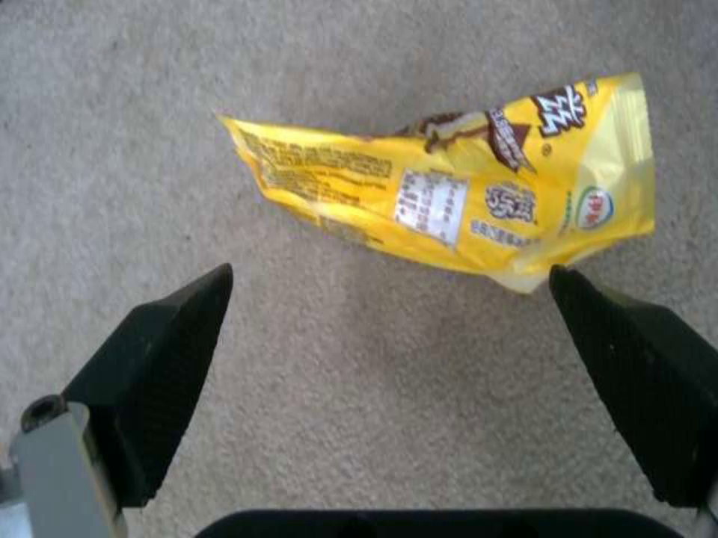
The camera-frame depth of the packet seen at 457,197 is 0.175 m.
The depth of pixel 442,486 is 0.161 m.
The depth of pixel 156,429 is 0.077 m.
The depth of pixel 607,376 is 0.096 m.
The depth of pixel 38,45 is 0.336 m.
